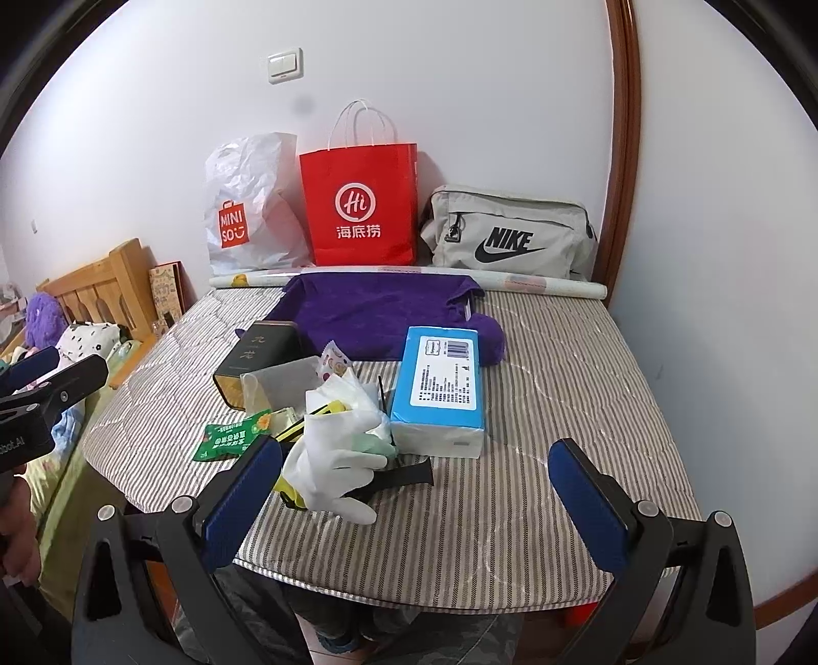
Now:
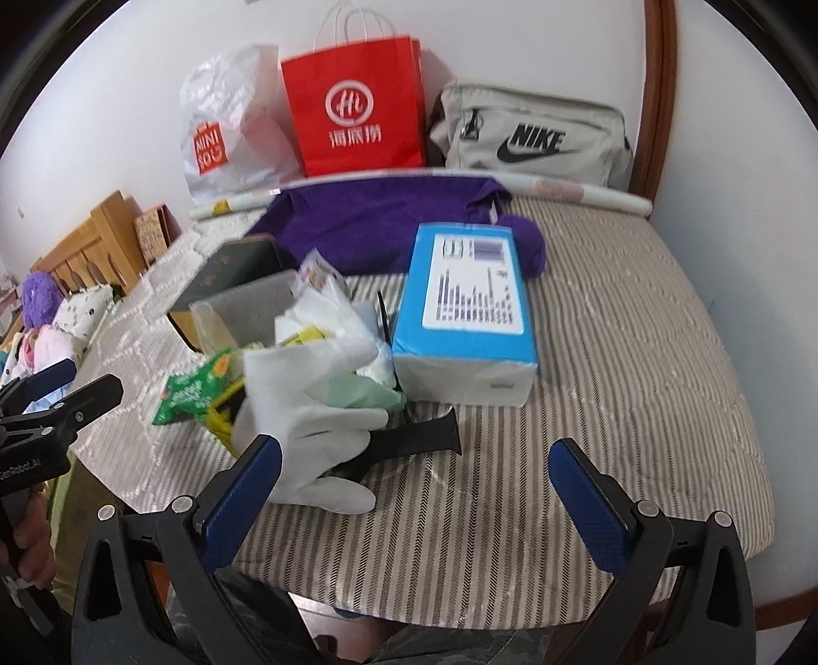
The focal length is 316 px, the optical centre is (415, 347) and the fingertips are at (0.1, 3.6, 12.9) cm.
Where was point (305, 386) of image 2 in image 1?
[339, 439]
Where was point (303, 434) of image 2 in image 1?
[335, 467]
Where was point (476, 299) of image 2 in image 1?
[446, 386]
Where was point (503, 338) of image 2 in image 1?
[462, 413]
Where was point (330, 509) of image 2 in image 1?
[346, 519]
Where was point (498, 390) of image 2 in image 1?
[459, 446]
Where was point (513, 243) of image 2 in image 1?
[477, 343]
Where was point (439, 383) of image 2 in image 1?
[419, 441]
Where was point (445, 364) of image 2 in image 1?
[424, 429]
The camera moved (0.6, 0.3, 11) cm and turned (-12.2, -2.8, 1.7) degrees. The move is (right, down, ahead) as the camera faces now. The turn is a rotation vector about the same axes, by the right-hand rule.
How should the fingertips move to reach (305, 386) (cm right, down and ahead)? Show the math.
Match in image 1: (339, 439)
Lens distortion: small
With the camera's turn undone = (339, 439) rotated by (12.2, 2.8, -1.7) degrees = (359, 371)
Disparity in x = 359 - 305 = 54 px
Pixels from centre = 359 - 415 = -56 px
Depth = (focal length * move right - pixels from centre * move ahead) / disparity = (316 * 0.6 - (-56) * 11) / 54 = (189.6 - (-616)) / 54 = 805.6 / 54 = 14.9 cm
Right of the camera ≈ -5.5 cm
Down from the camera ≈ 1.9 cm
From the fingertips = (right, down, depth) - fingertips = (-5.5, 1.9, 14.9) - (0.1, 3.6, 12.9) = (-5.6, -1.7, 2.0) cm
Would the fingertips close on that exact spot? no
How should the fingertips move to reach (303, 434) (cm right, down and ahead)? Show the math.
Match in image 1: (335, 467)
Lens distortion: small
With the camera's turn undone = (335, 467) rotated by (12.2, 2.8, -1.7) degrees = (358, 396)
Disparity in x = 358 - 303 = 55 px
Pixels from centre = 358 - 415 = -57 px
Depth = (focal length * move right - pixels from centre * move ahead) / disparity = (316 * 0.6 - (-57) * 11) / 55 = (189.6 - (-627)) / 55 = 816.6 / 55 = 14.8 cm
Right of the camera ≈ -5.7 cm
Down from the camera ≈ 4.4 cm
From the fingertips = (right, down, depth) - fingertips = (-5.7, 4.4, 14.8) - (0.1, 3.6, 12.9) = (-5.8, 0.8, 1.9) cm
Would the fingertips close on that exact spot? no
